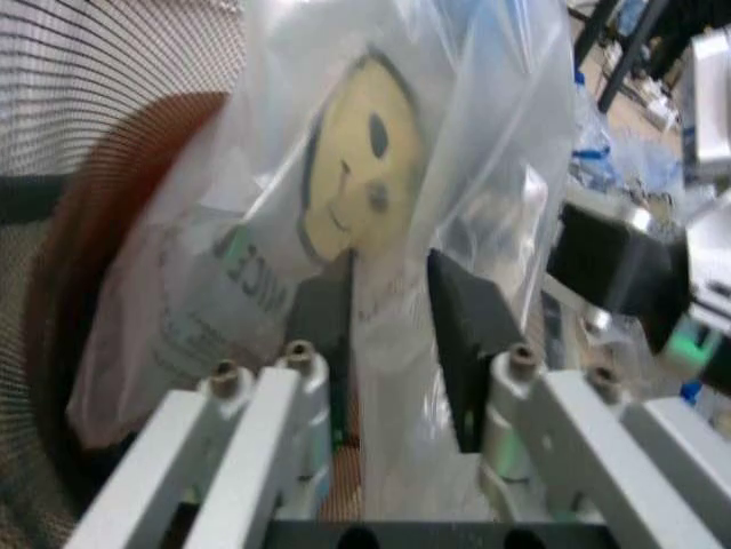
> Depth of the surface at column 22, row 108 from the viewer?
[A] 344 cm [B] 38 cm [C] 79 cm [D] 165 cm
B
> distance camera the surface at column 15, row 184
[A] 21 cm [B] 5 cm [C] 41 cm [D] 10 cm
C
> Depth-wise, the surface at column 57, row 178 or the surface at column 677, row 332: which comes first?
[A] the surface at column 677, row 332 [B] the surface at column 57, row 178
A
